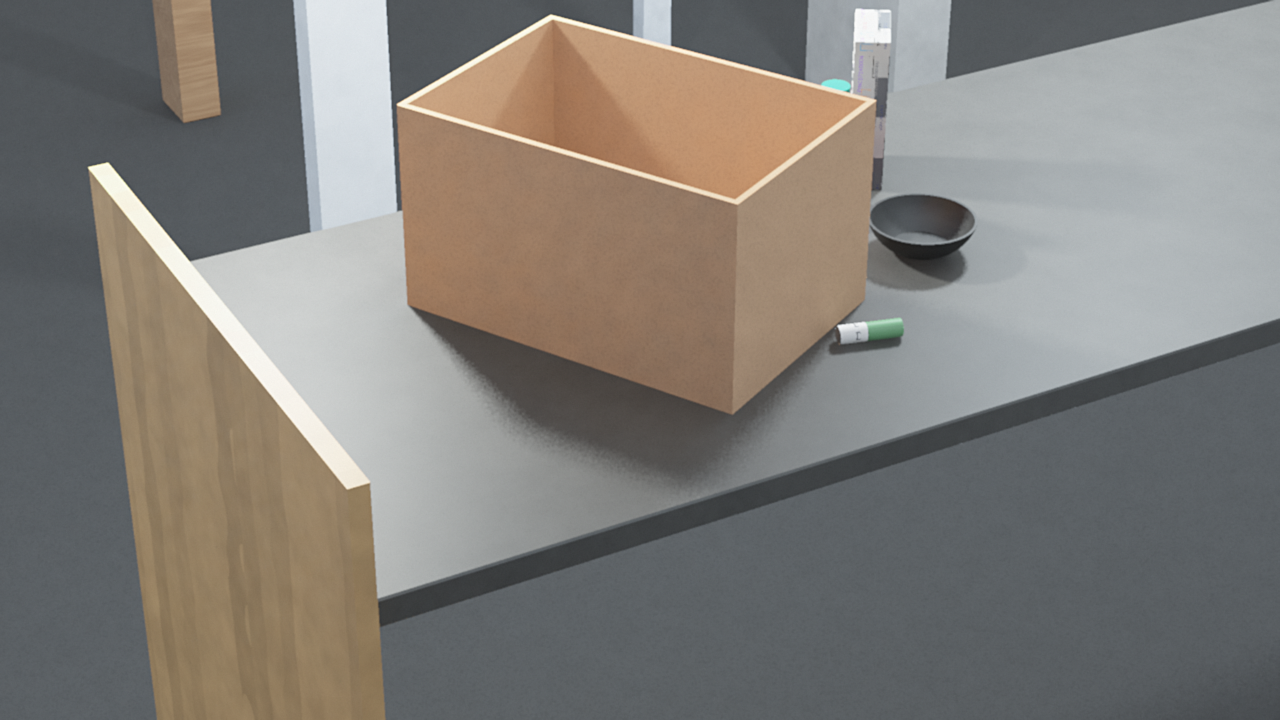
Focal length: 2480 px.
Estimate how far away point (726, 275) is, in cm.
223.8
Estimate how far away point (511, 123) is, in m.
2.54
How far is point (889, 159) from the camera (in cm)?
276.9
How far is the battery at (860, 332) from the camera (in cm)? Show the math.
True size: about 6.7 cm
Edges: (836, 335), (903, 327)
Size in the image = sqrt((903 - 836)^2 + (335 - 327)^2) = 67 px
Distance = focal length * true size / size in the image = 2480 * 6.7 / 67 = 248.0 cm
